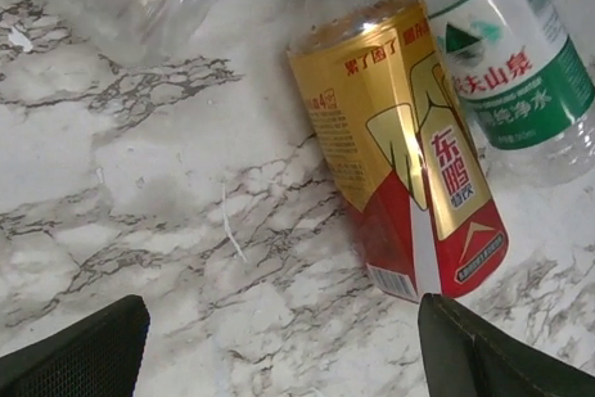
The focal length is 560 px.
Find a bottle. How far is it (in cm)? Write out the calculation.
Location: (396, 140)
Edge pixels: (316, 131), (447, 83)
Apparent span = √((447 - 316)² + (131 - 83)²) = 140 px
True span ≈ 6.2 cm
Depth = focal length × true span / apparent span = 560 × 6.2 / 140 = 24.8 cm
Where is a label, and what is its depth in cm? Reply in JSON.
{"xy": [521, 79], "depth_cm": 27.9}
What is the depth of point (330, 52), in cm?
22.9
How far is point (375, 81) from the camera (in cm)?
23.0
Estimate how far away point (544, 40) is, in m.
0.273
